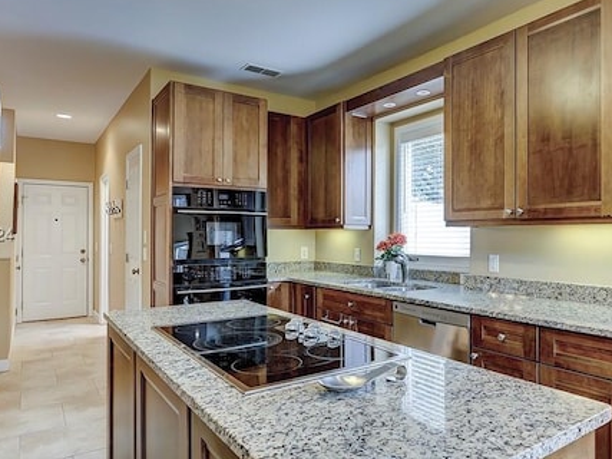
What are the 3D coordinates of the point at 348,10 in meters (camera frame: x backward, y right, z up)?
(-2.93, 0.28, 1.37)

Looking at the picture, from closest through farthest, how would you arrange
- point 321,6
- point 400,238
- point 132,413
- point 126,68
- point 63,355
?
point 132,413 → point 321,6 → point 400,238 → point 126,68 → point 63,355

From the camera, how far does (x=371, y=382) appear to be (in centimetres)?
117

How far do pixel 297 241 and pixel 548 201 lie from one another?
9.71 ft

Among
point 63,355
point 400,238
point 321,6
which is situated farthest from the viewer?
point 63,355

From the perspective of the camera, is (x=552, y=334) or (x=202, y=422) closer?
(x=202, y=422)

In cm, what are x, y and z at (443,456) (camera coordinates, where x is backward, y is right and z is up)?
(-77, 24, -39)

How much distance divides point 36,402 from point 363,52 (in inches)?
146

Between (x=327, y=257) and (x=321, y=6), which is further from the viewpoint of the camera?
(x=327, y=257)

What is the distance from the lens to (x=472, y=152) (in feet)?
8.85

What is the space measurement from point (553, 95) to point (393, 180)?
197cm

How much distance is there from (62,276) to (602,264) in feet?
24.1

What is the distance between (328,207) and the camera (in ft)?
13.7

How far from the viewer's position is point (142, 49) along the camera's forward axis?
3.73 meters

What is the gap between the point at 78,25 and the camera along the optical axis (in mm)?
3370

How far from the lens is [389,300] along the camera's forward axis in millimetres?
2971

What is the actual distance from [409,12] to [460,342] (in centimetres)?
204

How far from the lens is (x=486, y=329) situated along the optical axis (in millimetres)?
2270

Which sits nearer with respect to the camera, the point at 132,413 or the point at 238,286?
the point at 132,413

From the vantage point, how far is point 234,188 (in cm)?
382

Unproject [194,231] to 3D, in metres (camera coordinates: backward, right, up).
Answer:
(-3.65, -0.83, -0.02)

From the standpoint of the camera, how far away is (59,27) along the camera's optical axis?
11.3ft

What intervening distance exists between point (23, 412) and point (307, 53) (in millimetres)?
3402
